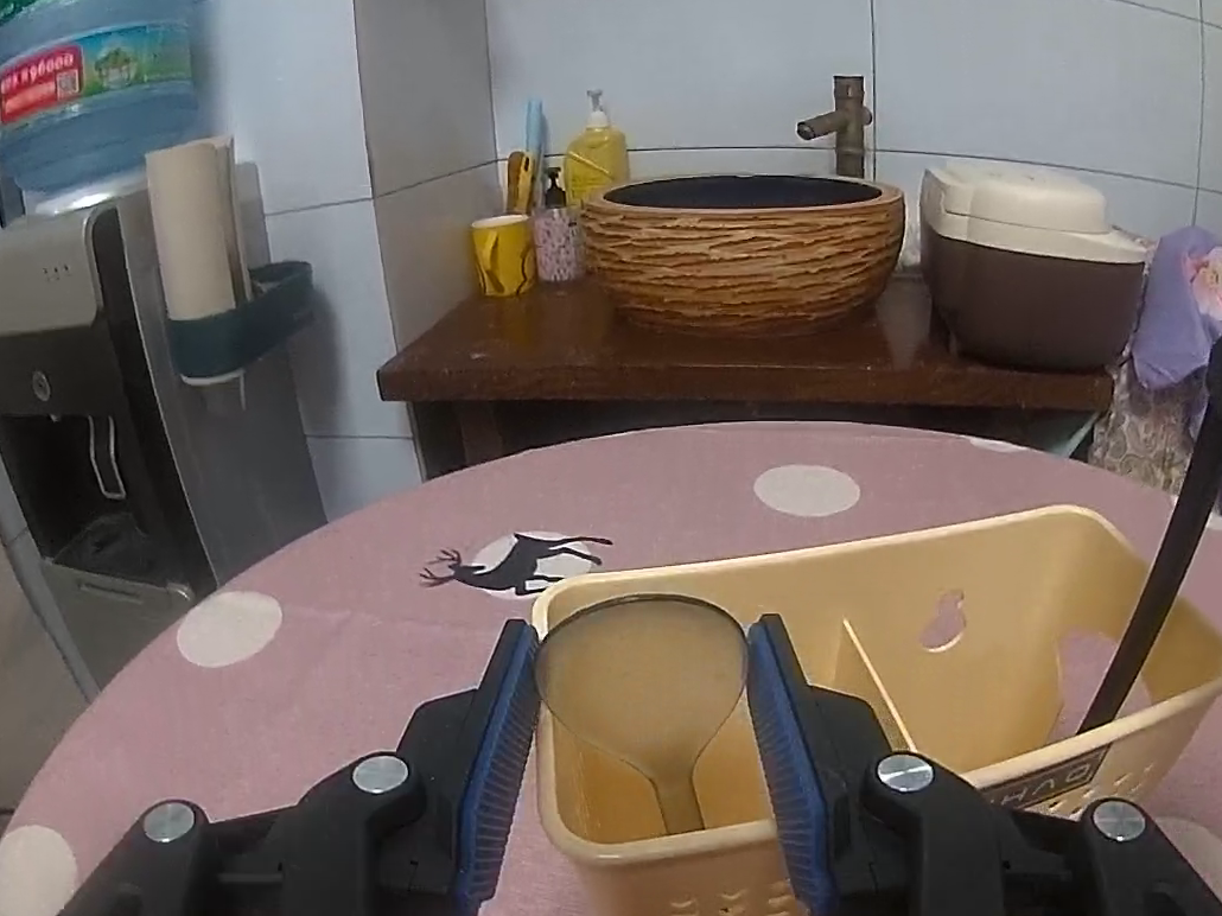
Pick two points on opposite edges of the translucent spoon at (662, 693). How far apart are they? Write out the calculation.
Physical size ≈ 3.2 cm
Edge pixels: (603, 751), (735, 622)
Apparent size = √((735 - 603)² + (751 - 622)²) = 185 px
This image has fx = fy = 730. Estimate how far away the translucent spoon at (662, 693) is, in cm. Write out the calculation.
Distance = focal length · physical size / apparent size = 730 · 3.2 / 185 = 12.6 cm
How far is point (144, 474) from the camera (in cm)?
61.6
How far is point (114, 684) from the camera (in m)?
0.321
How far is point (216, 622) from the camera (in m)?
0.375
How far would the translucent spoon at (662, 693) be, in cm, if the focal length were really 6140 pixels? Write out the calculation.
Distance = focal length · physical size / apparent size = 6140 · 3.2 / 185 = 106.2 cm
